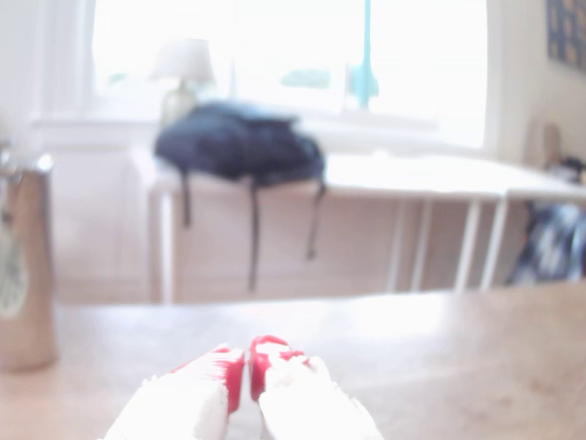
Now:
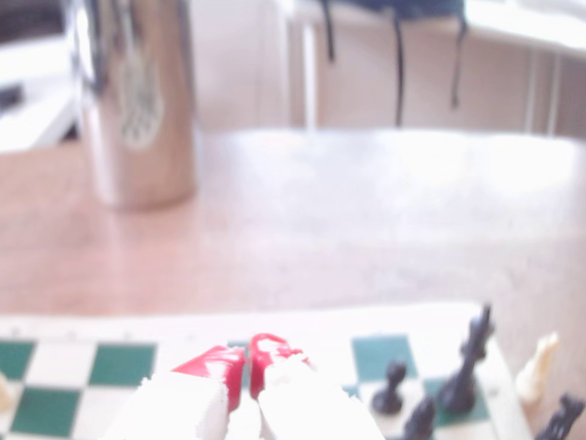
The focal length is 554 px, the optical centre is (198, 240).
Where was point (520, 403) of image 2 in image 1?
out of view
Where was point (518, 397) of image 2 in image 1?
out of view
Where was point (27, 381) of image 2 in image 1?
out of view
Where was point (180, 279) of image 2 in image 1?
[48, 429]
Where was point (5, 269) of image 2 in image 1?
out of view
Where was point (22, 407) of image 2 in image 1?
out of view
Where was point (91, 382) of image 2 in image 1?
out of view
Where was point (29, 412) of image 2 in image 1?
out of view
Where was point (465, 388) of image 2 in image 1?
out of view
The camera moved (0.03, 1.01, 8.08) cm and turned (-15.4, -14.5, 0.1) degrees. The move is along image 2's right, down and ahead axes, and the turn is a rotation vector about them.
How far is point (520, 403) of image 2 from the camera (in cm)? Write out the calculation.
Match in image 1: out of view, so can't triangulate
Depth ≈ 22.9 cm
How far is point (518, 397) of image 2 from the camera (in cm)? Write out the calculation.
Match in image 1: out of view, so can't triangulate
Depth ≈ 23.3 cm
